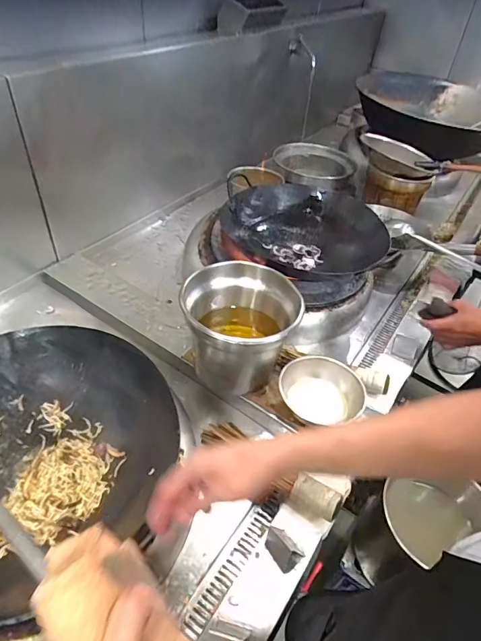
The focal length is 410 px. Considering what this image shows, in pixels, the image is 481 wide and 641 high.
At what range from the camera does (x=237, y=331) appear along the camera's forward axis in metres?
0.922

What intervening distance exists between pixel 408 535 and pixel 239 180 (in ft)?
3.358

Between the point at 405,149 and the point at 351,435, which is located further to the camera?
the point at 405,149

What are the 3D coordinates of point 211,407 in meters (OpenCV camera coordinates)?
(-0.064, 0.194, 0.920)

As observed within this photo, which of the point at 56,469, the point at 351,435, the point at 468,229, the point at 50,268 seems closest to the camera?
the point at 351,435

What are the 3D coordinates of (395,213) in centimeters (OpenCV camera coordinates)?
(52.1, -36.1, 137.6)

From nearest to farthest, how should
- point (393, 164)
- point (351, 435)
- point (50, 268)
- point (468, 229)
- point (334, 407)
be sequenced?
point (351, 435)
point (334, 407)
point (50, 268)
point (393, 164)
point (468, 229)

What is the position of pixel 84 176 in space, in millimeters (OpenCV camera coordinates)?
(-454, -419, 1193)

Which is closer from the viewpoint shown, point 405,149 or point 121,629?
point 121,629

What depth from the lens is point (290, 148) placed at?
1.590 meters

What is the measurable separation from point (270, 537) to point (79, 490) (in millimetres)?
304

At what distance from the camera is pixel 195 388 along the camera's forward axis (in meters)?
0.932

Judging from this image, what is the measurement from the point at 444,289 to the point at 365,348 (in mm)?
329

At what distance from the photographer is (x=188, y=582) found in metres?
0.658

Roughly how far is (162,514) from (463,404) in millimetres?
329

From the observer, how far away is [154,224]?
1368 mm

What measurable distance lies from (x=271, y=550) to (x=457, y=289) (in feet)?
3.021

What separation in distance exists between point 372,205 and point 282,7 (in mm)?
814

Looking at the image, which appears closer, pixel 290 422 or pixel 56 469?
pixel 56 469

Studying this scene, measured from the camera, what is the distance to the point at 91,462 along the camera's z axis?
66.2 cm

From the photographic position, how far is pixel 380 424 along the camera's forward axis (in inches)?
16.64

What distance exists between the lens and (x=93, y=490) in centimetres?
63.0

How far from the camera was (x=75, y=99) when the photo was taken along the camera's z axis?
1.086 meters
